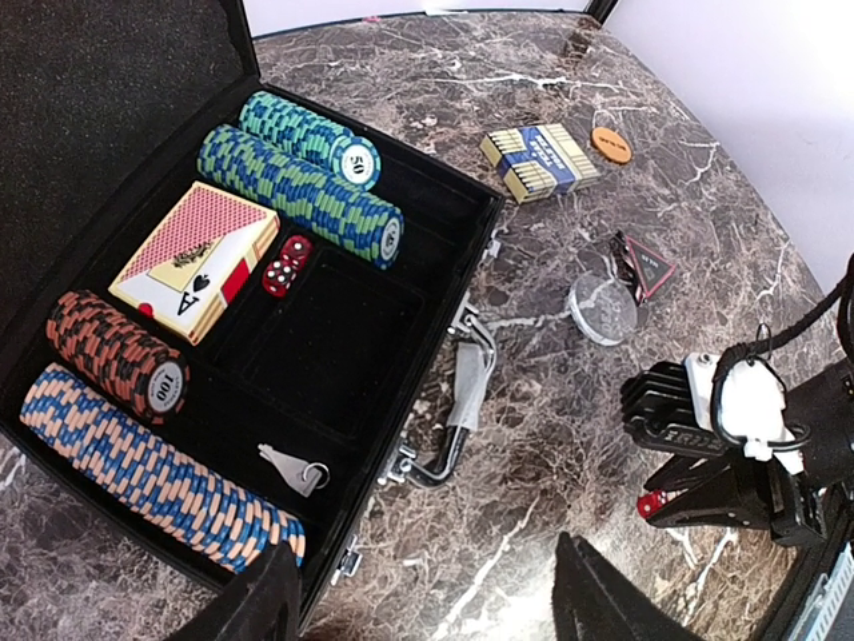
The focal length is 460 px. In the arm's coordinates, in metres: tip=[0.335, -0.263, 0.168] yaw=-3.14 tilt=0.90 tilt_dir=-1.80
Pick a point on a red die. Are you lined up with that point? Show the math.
Red die: pixel (280, 274)
Going straight down, the gripper lands at: (354, 545)
Error right in the picture ~ -0.047 m
Error up in the picture ~ 0.146 m
Picture right, in the arm's axes = (cos(yaw), sin(yaw)) = (cos(-3.14), sin(-3.14)) = (-1.000, -0.002)
Picture up, in the arm's axes = (-sin(yaw), cos(yaw)) = (0.002, -1.000)
Move = error right * picture right + error up * picture up = -0.047 * (-1.000, -0.002) + 0.146 * (0.002, -1.000) = (0.047, -0.146) m
New position = tip + move = (0.335, -0.263) + (0.047, -0.146) = (0.382, -0.409) m
Distance to move = sqrt(0.047**2 + (-0.146)**2) = 0.153 m
Lined up (within 0.02 m)? 0.153 >= 0.02, so no
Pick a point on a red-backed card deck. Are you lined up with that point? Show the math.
Red-backed card deck: pixel (184, 274)
Going straight down, the gripper lands at: (354, 545)
Error right in the picture ~ -0.101 m
Error up in the picture ~ 0.134 m
Picture right, in the arm's axes = (cos(yaw), sin(yaw)) = (cos(-3.14), sin(-3.14)) = (-1.000, -0.002)
Picture up, in the arm's axes = (-sin(yaw), cos(yaw)) = (0.002, -1.000)
Move = error right * picture right + error up * picture up = -0.101 * (-1.000, -0.002) + 0.134 * (0.002, -1.000) = (0.101, -0.134) m
New position = tip + move = (0.335, -0.263) + (0.101, -0.134) = (0.436, -0.397) m
Distance to move = sqrt(0.101**2 + (-0.134)**2) = 0.168 m
Lined up (within 0.02 m)? 0.168 >= 0.02, so no
